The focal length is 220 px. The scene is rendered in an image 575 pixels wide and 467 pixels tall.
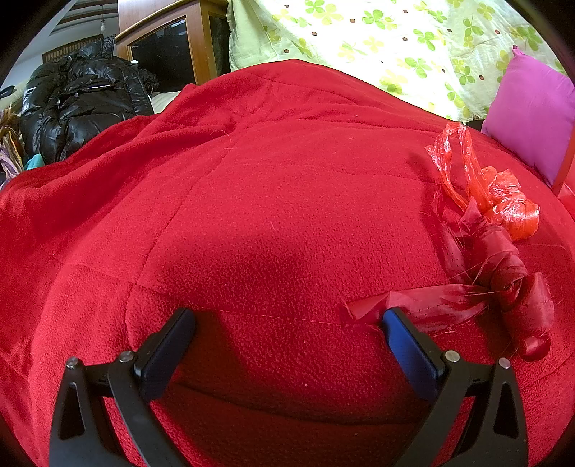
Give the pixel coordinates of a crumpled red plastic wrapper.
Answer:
[503,201]

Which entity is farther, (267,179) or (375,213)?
(267,179)

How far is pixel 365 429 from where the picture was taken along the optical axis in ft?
0.223

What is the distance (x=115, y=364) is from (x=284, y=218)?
13.2cm

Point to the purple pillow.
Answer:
(532, 119)

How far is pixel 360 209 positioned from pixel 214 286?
0.374 feet

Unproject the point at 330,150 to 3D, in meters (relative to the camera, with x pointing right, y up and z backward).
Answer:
(0.048, 0.106, -0.225)

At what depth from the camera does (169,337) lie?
80 mm

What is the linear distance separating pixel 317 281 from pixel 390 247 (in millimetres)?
54

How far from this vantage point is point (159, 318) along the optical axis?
0.107 meters

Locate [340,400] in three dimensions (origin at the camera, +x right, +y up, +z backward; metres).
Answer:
(0.024, -0.068, -0.079)

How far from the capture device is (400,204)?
0.521 ft

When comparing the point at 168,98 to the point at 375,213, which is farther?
the point at 168,98

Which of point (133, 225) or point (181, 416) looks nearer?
point (181, 416)

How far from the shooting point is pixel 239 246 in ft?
0.453

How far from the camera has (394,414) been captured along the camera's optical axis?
70 millimetres

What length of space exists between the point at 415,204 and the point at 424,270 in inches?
2.62

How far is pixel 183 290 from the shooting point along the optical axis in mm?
119

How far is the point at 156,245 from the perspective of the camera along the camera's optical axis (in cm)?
14.3
